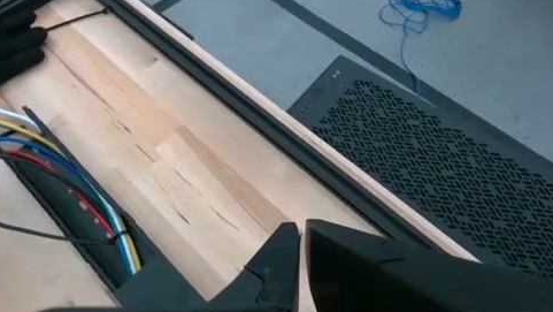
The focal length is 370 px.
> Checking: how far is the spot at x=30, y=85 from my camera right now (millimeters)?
Roughly 468 mm from the viewpoint.
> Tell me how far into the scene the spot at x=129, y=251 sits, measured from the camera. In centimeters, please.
Around 35.3 cm.
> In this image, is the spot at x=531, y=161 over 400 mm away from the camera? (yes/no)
yes
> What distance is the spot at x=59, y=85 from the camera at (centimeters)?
Looks like 46.8 cm.
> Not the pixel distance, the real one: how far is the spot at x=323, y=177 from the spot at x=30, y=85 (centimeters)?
About 38.6 cm.
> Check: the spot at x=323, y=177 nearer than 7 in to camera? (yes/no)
no
